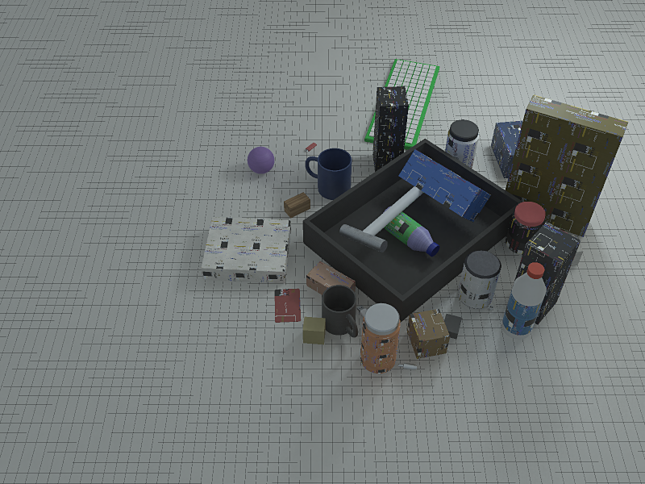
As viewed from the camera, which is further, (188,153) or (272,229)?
(188,153)

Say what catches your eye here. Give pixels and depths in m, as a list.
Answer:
- mug (332, 179): 1.729 m

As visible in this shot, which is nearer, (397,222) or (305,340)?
(305,340)

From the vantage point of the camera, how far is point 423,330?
1.459m

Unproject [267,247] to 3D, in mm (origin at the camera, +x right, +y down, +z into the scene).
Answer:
(-121, 11, 1630)

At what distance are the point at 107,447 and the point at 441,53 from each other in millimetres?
1432

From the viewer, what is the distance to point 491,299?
156.2cm

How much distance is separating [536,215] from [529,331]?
10.11 inches

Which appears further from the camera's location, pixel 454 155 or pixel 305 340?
pixel 454 155

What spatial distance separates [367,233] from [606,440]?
615 mm

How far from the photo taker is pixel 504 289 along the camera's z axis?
5.260 ft

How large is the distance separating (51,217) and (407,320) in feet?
2.836

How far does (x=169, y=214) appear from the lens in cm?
175.2

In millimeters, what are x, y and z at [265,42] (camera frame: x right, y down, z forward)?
(-169, -592, 2211)

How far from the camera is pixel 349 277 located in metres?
1.608

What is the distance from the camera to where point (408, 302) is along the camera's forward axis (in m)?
1.515

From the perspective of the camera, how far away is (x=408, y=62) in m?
2.115

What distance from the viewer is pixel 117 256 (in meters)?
1.666
